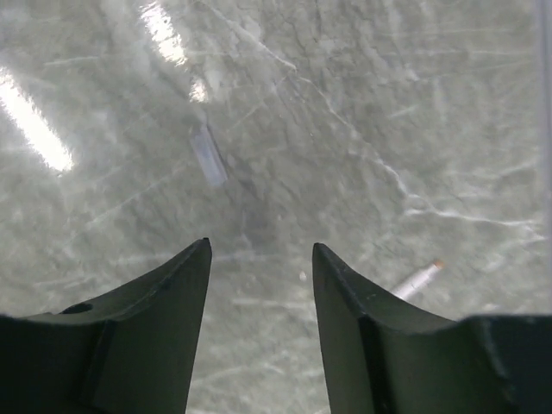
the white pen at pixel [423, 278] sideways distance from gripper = 6 inches to the right
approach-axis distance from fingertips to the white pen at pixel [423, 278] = 4 inches
